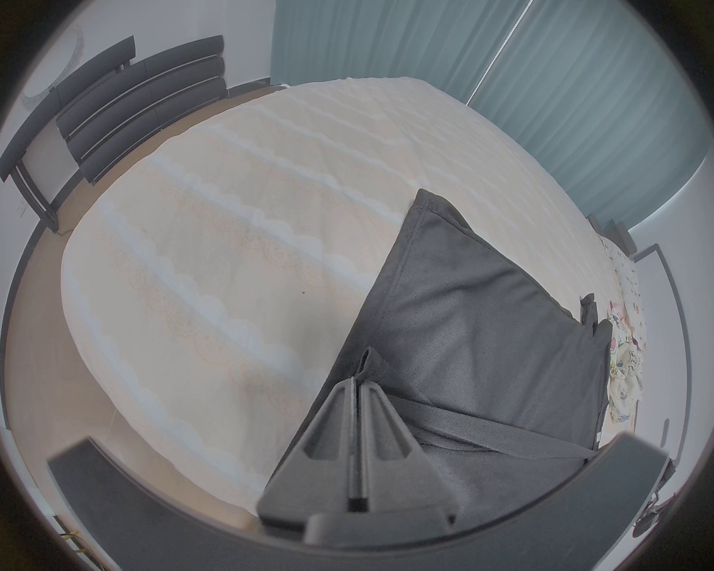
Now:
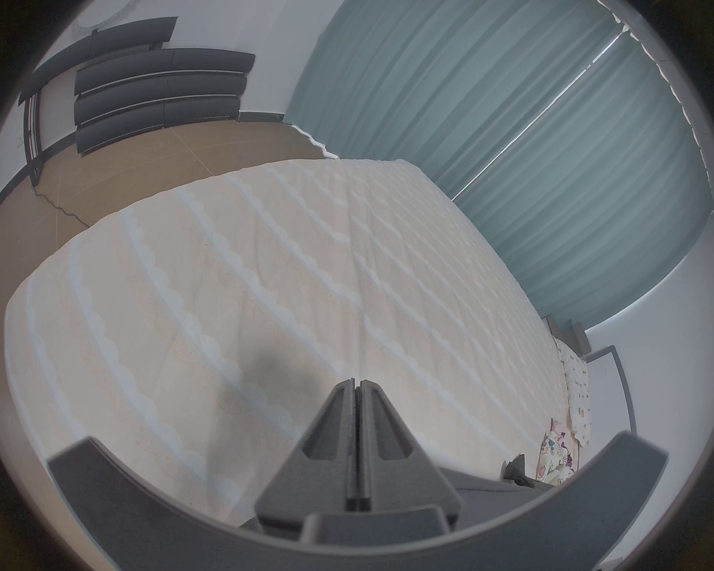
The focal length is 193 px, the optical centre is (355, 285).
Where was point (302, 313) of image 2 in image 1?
[370, 152]
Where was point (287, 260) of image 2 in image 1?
[343, 128]
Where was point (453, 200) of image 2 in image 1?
[467, 107]
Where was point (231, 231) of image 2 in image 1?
[292, 117]
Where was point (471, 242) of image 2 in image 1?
[494, 134]
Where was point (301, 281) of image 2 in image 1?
[360, 137]
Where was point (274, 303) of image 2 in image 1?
[345, 147]
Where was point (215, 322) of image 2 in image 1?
[304, 157]
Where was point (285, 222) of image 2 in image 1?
[330, 111]
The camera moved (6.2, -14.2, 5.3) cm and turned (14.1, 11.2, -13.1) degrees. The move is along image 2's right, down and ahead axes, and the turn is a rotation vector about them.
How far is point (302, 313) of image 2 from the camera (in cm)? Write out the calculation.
Same point in image 1: (370, 152)
Lens distortion: too large to triangulate
Estimated depth ~ 20.5 cm
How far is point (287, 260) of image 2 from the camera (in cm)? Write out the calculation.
Same point in image 1: (343, 128)
Lens distortion: too large to triangulate
Estimated depth ~ 22.9 cm
